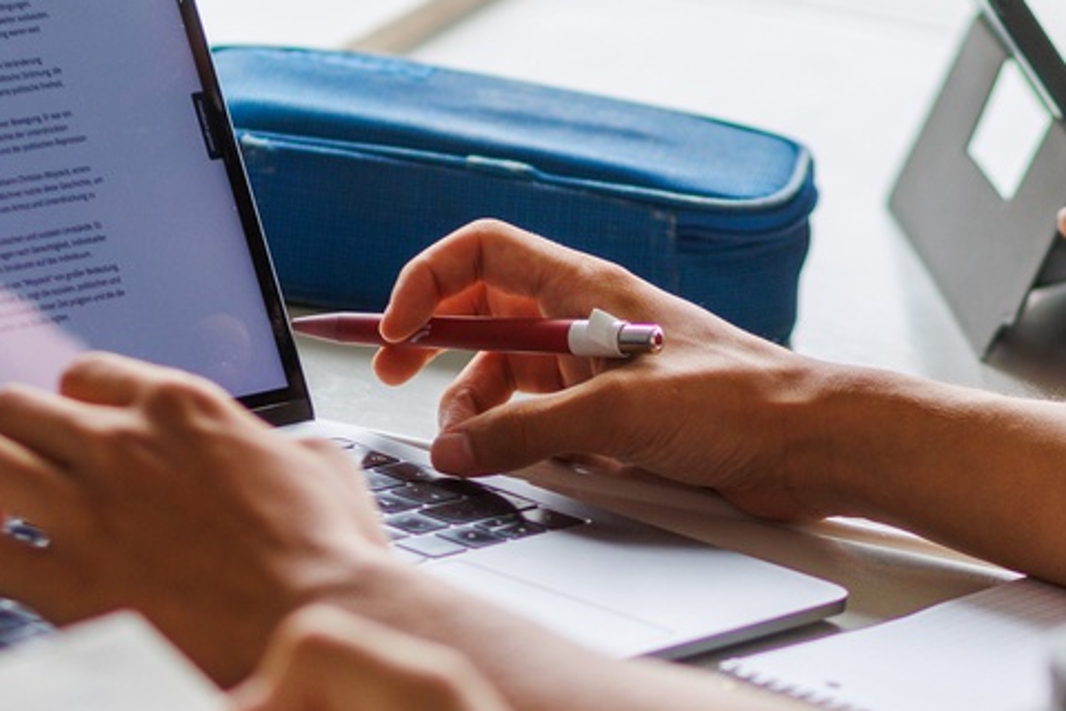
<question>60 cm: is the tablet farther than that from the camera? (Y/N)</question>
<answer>Y</answer>
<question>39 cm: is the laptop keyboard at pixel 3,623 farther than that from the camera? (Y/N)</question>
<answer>Y</answer>
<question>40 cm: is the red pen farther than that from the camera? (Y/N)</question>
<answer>Y</answer>
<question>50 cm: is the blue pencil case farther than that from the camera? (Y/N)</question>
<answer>Y</answer>
